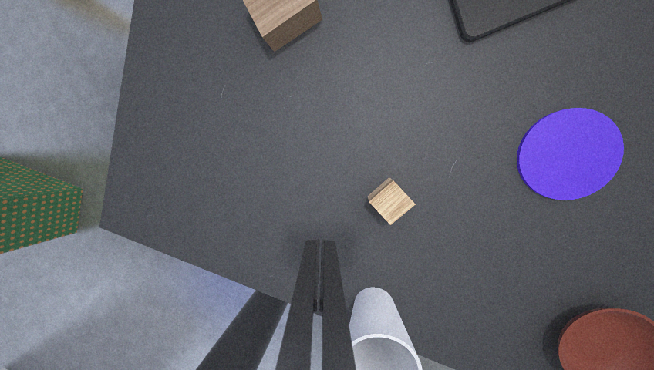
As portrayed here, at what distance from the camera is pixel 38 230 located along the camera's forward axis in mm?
1017

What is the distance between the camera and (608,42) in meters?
0.207

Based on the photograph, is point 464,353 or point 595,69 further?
point 464,353

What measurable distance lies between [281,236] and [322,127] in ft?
0.451

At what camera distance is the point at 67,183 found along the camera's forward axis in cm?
113.8

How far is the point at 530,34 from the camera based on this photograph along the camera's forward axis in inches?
8.41

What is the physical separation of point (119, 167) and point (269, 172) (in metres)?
0.201

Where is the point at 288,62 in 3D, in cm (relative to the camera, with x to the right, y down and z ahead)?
(-4.1, -13.3, 24.7)

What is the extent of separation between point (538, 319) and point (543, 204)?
128mm

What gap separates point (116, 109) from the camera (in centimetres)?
105.4

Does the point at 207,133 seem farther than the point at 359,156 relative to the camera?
Yes

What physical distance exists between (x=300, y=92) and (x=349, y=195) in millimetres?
126

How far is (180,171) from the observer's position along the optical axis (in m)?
0.282

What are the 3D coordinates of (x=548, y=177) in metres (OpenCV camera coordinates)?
(0.219, -0.007, 0.224)

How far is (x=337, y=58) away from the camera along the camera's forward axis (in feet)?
0.786

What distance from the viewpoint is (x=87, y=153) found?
1.106m

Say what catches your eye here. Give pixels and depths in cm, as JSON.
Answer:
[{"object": "coaster", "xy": [570, 153], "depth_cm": 21.9}, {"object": "cup", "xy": [382, 323], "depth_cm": 20.0}, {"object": "bowl", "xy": [607, 341], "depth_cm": 23.7}, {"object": "block", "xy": [283, 18], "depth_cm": 21.1}, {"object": "cube", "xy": [390, 200], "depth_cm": 22.1}]
